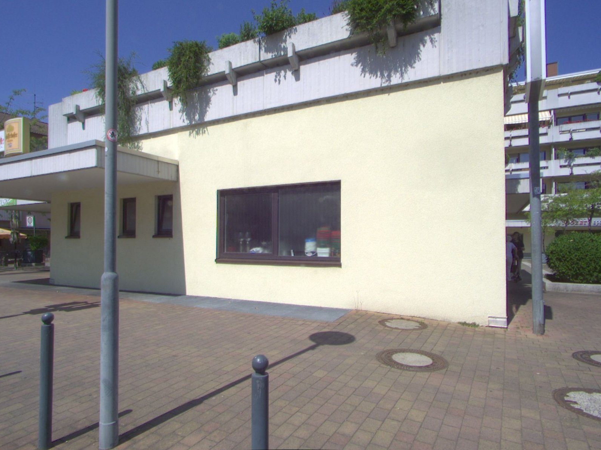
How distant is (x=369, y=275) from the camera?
21.7ft

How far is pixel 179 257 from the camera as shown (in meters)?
8.67

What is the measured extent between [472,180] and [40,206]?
54.8ft

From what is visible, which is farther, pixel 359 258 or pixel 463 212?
pixel 359 258

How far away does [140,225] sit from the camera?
9.33 m

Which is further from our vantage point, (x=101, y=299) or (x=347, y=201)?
(x=101, y=299)

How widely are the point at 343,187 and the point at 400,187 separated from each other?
1.04 m

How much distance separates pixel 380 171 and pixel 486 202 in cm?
176

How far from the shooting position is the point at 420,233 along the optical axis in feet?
20.5

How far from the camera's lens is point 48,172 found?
25.2ft

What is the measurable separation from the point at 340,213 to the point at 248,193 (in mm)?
2211

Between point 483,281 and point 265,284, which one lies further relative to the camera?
point 265,284

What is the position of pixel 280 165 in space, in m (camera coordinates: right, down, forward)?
(-0.41, -1.16, 7.53)

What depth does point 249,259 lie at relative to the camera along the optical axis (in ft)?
25.8

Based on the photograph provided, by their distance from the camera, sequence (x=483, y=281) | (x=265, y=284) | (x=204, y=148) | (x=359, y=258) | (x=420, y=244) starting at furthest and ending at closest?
(x=204, y=148), (x=265, y=284), (x=359, y=258), (x=420, y=244), (x=483, y=281)

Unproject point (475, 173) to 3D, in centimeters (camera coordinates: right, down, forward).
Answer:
(277, -79, 594)

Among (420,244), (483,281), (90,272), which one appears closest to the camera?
(483,281)

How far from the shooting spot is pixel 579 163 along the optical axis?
29957mm

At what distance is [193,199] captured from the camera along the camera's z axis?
857 centimetres

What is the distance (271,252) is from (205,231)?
1.64m

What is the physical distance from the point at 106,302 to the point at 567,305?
986 cm

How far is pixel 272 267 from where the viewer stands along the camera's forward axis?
24.7ft

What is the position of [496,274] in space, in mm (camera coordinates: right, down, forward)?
(3016, 737, 5761)
